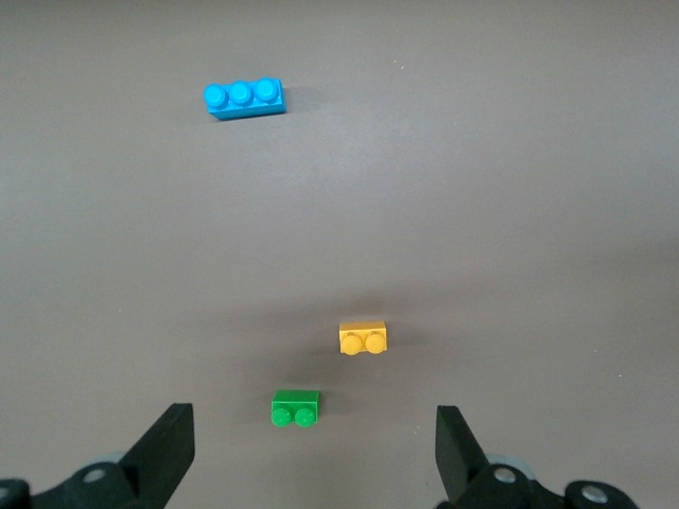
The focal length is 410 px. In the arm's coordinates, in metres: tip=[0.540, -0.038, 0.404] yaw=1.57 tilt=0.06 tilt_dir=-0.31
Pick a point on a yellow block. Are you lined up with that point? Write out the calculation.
Yellow block: pixel (362, 336)
Spot straight below the gripper: (341, 260)
Gap right in the picture ≈ 0.027 m
Gap up in the picture ≈ -0.100 m
Picture right, in the arm's axes = (cos(yaw), sin(yaw)) = (cos(1.57), sin(1.57)) = (0.001, 1.000)
Picture up, in the arm's axes = (-sin(yaw), cos(yaw)) = (-1.000, 0.001)
Move = gap right × picture right + gap up × picture up = 0.027 × (0.001, 1.000) + (-0.100) × (-1.000, 0.001) = (0.100, 0.027) m
Target = tip + move = (0.540, -0.038) + (0.100, 0.027) = (0.640, -0.011) m
Length of the move = √(0.100² + 0.027²) = 0.104 m
Lined up (within 0.02 m)? 0.104 ≥ 0.02, so no
